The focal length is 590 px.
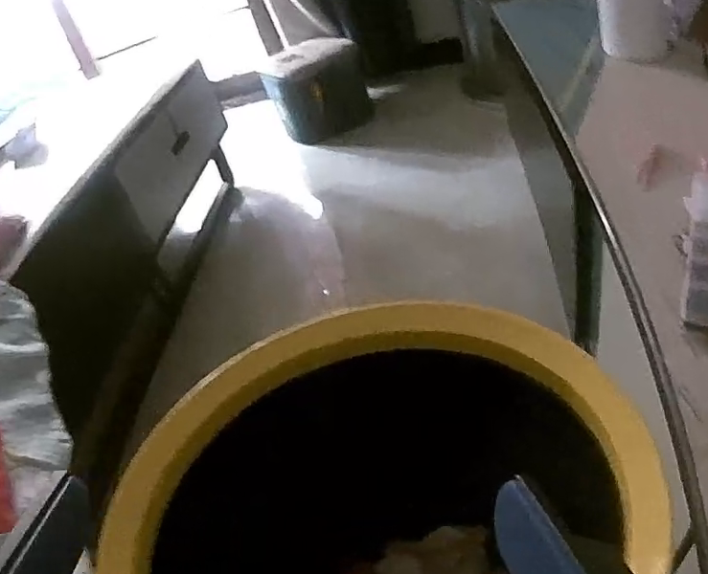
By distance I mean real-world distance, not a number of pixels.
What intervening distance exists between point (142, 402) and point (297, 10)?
138.7cm

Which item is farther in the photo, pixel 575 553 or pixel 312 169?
pixel 312 169

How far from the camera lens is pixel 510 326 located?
0.314m

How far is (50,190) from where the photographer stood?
945 millimetres

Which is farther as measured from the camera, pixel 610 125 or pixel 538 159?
pixel 538 159

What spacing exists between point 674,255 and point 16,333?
1.880 ft

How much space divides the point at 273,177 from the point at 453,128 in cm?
53.9

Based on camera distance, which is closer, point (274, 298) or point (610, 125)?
point (610, 125)

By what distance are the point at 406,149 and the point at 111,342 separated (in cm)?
96.6

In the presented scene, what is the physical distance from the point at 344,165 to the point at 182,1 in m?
1.184

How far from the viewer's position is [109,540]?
265mm

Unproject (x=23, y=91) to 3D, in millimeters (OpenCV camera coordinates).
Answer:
(-1220, -767, 1879)

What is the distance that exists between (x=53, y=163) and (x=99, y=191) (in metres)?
0.177

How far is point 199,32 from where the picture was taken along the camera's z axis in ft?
7.339

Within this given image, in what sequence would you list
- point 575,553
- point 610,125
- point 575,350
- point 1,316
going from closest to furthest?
point 575,553, point 575,350, point 1,316, point 610,125

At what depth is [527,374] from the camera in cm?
30.4

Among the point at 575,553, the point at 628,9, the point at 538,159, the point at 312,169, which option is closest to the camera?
the point at 575,553

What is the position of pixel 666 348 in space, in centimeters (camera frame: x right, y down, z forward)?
(22.1, 3.9, 37.1)

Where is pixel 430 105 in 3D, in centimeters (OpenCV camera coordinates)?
(24.7, -56.9, 177.9)

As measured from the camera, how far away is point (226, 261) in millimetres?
1418

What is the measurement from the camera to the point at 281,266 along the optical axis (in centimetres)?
134.7

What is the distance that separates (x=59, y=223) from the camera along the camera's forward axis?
0.876 metres

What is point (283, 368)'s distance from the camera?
0.345 m
